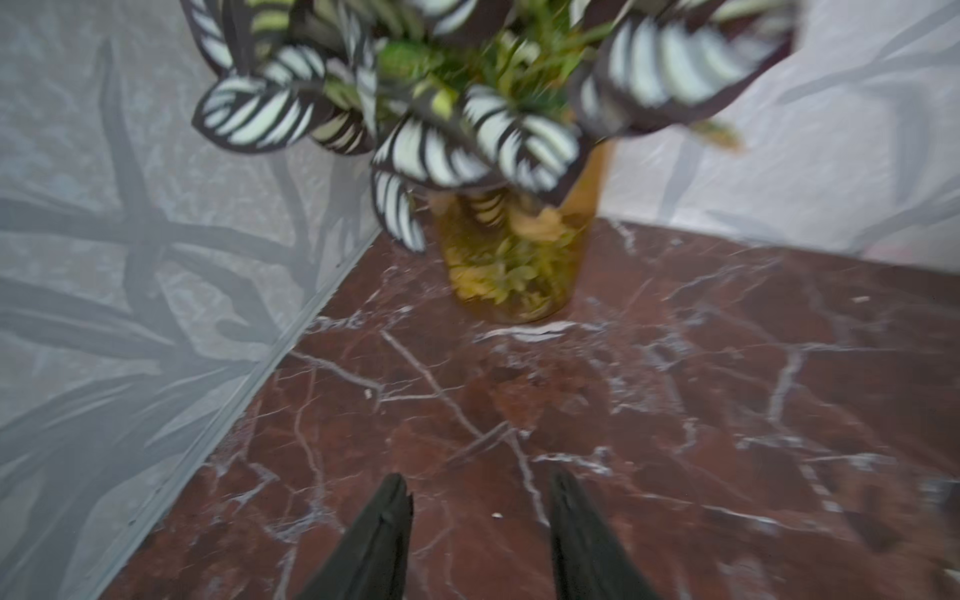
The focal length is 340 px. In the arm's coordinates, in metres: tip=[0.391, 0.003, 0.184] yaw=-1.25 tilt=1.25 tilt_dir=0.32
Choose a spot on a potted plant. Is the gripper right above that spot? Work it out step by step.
Potted plant: pixel (468, 104)
Spot straight below the gripper: (477, 578)
Gap right in the image ≈ -0.005 m
Gap up in the image ≈ 0.129 m
Image right, in the arm's axes = (cos(yaw), sin(yaw)) = (cos(-1.25), sin(-1.25)) = (0.315, -0.949)
Image up, in the arm's axes = (-sin(yaw), cos(yaw)) = (0.949, 0.315)
Move = gap right × image right + gap up × image up = -0.005 × (0.315, -0.949) + 0.129 × (0.949, 0.315) = (0.121, 0.045) m
Goal = tip + move = (0.391, 0.003) + (0.121, 0.045) = (0.512, 0.048) m
Length of the move = √(0.121² + 0.045²) = 0.129 m
Lined up (within 0.02 m)? 0.129 ≥ 0.02, so no
